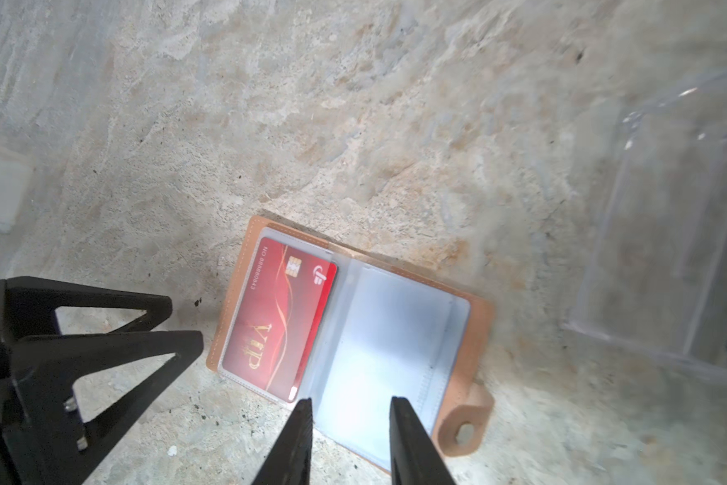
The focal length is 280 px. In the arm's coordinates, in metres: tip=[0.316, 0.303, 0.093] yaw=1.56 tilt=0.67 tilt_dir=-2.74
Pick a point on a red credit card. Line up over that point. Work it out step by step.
Red credit card: at (286, 293)
Spot straight below the gripper: (387, 364)
Offset right in the picture ≈ -0.062 m
Offset up in the picture ≈ 0.039 m
Picture right, in the arm's axes = (cos(yaw), sin(yaw)) = (cos(1.56), sin(1.56)) = (0.011, 1.000)
Picture up, in the arm's axes = (-sin(yaw), cos(yaw)) = (-1.000, 0.011)
Move = offset right · picture right + offset up · picture up = -0.062 · (0.011, 1.000) + 0.039 · (-1.000, 0.011) = (-0.040, -0.062) m
New position = tip + move = (0.316, 0.303) + (-0.040, -0.062) = (0.276, 0.241) m
Length of the move = √((-0.040)² + (-0.062)²) = 0.074 m
Lined up to begin with (within 0.02 m)? 0.074 ≥ 0.02, so no
